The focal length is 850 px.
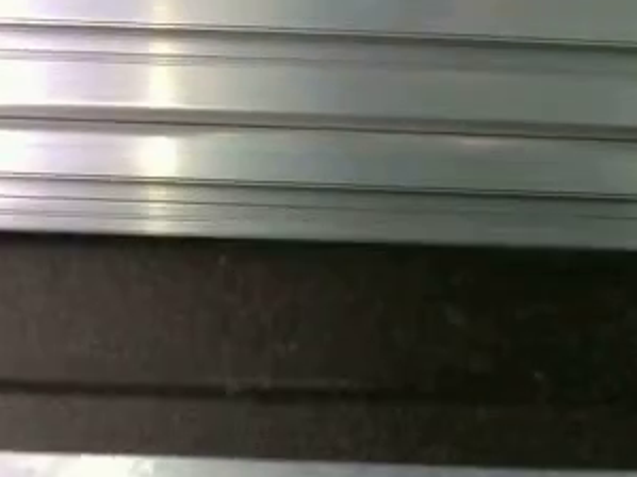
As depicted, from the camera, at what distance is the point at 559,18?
0.721ft

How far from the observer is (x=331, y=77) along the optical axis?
0.744 feet

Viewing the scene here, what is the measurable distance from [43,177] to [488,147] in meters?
0.119

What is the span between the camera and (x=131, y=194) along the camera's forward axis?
0.753ft

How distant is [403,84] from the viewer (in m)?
0.225

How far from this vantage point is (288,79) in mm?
228

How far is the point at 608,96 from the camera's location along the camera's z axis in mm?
220

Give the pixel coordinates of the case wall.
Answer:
[388,350]

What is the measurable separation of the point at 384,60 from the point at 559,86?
0.156 ft

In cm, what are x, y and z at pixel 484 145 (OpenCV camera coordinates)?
(4.5, -2.5, 22.3)

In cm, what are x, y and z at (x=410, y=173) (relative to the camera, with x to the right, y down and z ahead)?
(2.5, -1.7, 22.5)

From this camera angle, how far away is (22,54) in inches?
9.16

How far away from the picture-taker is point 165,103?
0.230m
